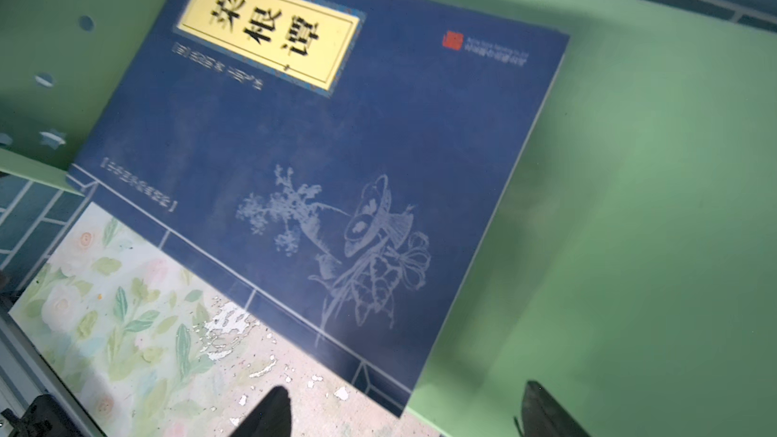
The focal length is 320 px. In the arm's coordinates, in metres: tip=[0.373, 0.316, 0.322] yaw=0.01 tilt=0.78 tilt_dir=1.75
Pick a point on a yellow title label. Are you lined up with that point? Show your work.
Yellow title label: pixel (290, 33)
Where the gripper would land if it went straight down: (399, 397)
Error right in the picture: about -0.046 m
Error up in the picture: about 0.131 m
Picture right, in the arm's axes = (cos(yaw), sin(yaw)) = (cos(0.01), sin(0.01)) = (1.000, 0.010)
Picture up, in the arm's axes = (-sin(yaw), cos(yaw)) = (-0.010, 1.000)
Move = error right * picture right + error up * picture up = -0.046 * (1.000, 0.010) + 0.131 * (-0.010, 1.000) = (-0.047, 0.131) m
Target = tip + move = (0.373, 0.316) + (-0.047, 0.131) = (0.326, 0.447) m
Length of the move = sqrt((-0.047)^2 + 0.131^2) = 0.139 m
Lined up (within 0.02 m)? 0.139 >= 0.02, so no
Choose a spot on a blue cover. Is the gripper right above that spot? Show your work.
Blue cover: pixel (324, 199)
Where the gripper would land if it went straight down: (399, 397)
Error right in the picture: about -0.026 m
Error up in the picture: about 0.060 m
Picture right, in the arm's axes = (cos(yaw), sin(yaw)) = (cos(0.01), sin(0.01)) = (1.000, 0.010)
Picture up, in the arm's axes = (-sin(yaw), cos(yaw)) = (-0.010, 1.000)
Move = error right * picture right + error up * picture up = -0.026 * (1.000, 0.010) + 0.060 * (-0.010, 1.000) = (-0.027, 0.060) m
Target = tip + move = (0.373, 0.316) + (-0.027, 0.060) = (0.346, 0.376) m
Length of the move = sqrt((-0.027)^2 + 0.060^2) = 0.066 m
Lined up (within 0.02 m)? 0.066 >= 0.02, so no
